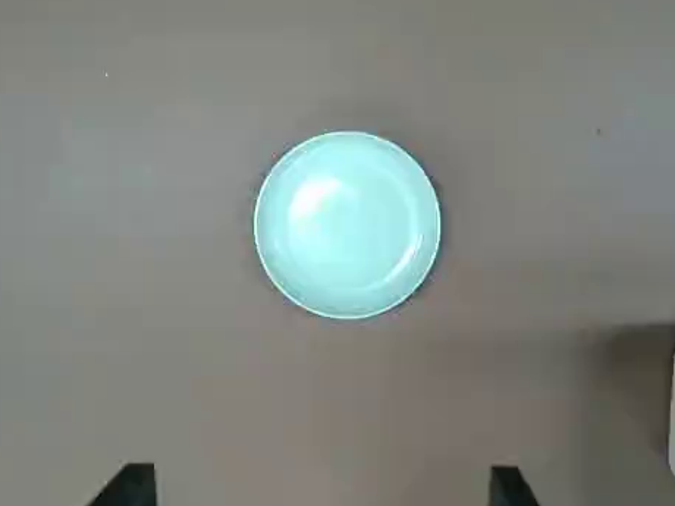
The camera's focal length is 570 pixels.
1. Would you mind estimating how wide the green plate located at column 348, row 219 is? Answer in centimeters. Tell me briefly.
Best guess: 20.0 cm.
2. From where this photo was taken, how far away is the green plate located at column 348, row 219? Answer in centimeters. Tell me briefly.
Close to 62.7 cm.
